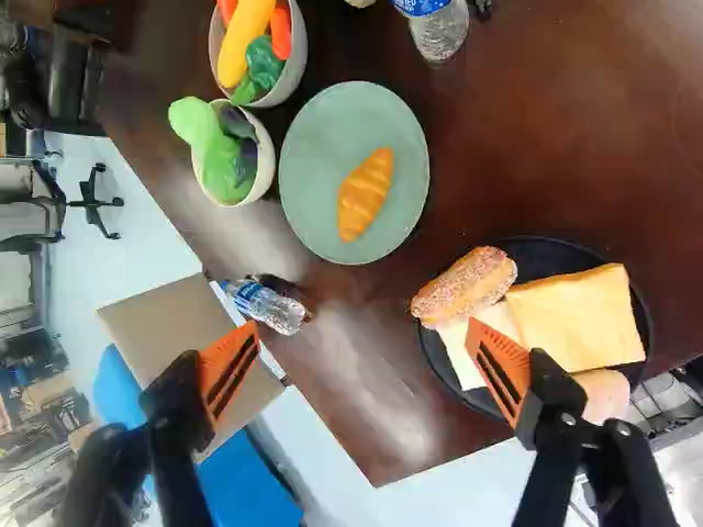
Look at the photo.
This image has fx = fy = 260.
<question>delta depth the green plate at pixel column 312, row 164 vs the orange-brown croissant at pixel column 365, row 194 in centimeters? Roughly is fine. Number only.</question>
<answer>6</answer>
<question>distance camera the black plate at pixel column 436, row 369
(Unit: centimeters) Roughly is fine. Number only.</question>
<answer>40</answer>
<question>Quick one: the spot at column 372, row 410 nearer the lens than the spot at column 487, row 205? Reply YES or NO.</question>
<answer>NO</answer>
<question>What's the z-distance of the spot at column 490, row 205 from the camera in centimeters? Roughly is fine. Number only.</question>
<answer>33</answer>
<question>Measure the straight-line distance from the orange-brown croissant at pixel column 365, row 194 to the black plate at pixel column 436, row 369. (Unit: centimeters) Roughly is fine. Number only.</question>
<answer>27</answer>
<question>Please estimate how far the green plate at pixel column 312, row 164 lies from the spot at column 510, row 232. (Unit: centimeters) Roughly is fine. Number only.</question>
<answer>31</answer>
